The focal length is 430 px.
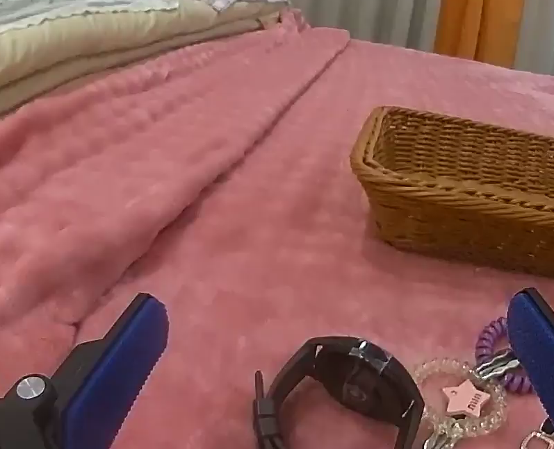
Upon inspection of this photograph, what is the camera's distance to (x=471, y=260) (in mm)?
274

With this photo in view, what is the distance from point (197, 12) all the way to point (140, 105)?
36.0cm

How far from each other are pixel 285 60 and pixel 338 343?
0.742 metres

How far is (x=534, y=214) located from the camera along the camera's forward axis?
0.219 meters

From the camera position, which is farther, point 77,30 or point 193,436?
point 77,30

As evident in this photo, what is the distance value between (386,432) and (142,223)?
0.177 m

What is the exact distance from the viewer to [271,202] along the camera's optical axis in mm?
331

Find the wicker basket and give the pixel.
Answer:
[520,196]

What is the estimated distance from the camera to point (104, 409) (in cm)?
7.9

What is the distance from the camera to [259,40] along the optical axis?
933 millimetres

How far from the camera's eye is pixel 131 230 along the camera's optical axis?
0.242 meters

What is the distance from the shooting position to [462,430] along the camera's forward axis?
160 millimetres

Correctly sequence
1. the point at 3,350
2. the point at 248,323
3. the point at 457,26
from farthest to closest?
the point at 457,26 → the point at 248,323 → the point at 3,350

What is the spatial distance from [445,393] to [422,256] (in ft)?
0.383

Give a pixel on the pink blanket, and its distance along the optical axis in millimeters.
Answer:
[130,217], 246 millimeters

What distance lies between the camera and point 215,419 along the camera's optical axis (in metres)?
0.167

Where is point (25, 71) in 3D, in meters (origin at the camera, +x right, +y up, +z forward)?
(-0.262, 0.144, 0.360)

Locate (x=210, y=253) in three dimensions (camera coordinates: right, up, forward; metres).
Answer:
(-0.042, -0.019, 0.269)

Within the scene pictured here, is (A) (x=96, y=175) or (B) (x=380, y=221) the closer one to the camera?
(B) (x=380, y=221)
